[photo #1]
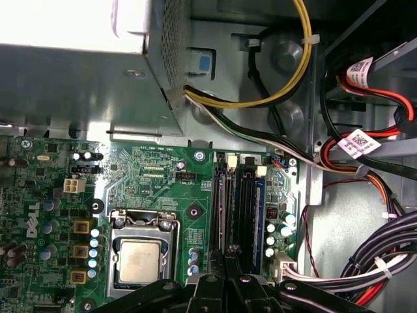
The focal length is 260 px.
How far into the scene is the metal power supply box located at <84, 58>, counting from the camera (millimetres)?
64mm
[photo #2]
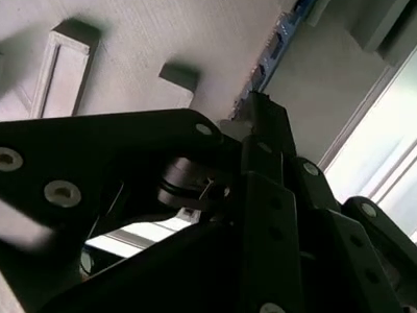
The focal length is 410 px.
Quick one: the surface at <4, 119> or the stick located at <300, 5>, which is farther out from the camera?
The surface at <4, 119>
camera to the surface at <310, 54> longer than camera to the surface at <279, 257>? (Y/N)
Y
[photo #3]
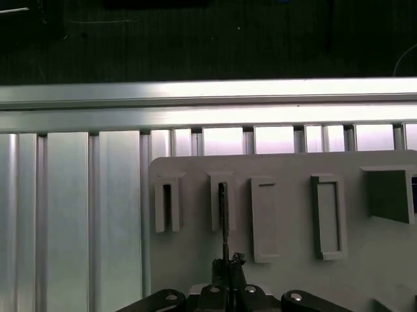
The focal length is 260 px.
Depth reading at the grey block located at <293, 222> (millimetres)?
189mm
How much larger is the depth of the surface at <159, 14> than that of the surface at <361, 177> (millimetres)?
820mm
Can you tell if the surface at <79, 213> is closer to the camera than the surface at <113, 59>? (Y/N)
Y
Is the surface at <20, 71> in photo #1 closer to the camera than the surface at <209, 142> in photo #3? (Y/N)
Y
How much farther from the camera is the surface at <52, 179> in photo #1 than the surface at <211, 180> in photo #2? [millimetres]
79mm
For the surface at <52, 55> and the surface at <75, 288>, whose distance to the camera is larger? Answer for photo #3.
The surface at <52, 55>
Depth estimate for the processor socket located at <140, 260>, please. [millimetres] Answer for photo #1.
190mm
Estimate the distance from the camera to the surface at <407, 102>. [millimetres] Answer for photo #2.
192mm
